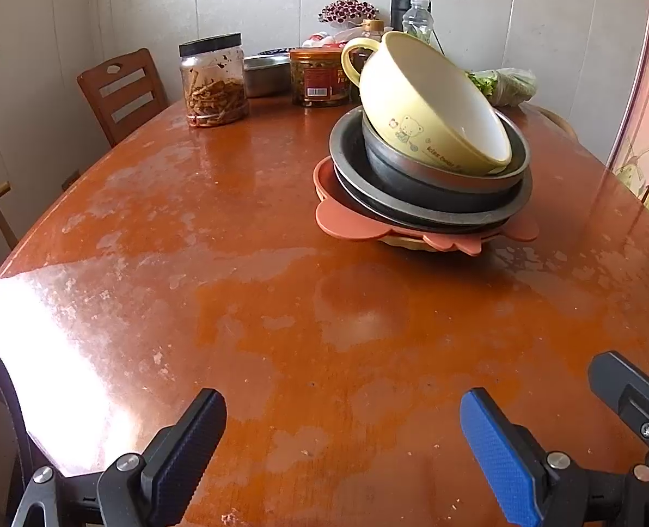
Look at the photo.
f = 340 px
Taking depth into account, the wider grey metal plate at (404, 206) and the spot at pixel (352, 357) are 8.8 centimeters apart.
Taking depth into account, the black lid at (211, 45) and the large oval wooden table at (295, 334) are 41.9 centimeters apart.
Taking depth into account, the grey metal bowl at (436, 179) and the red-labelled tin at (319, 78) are 38.5 centimeters apart.
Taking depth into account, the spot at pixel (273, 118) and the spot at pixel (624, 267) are 47.9 centimeters apart.
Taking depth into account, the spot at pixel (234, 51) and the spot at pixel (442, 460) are 51.4 centimeters apart.
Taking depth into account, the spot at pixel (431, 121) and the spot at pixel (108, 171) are 41.1 centimeters apart.
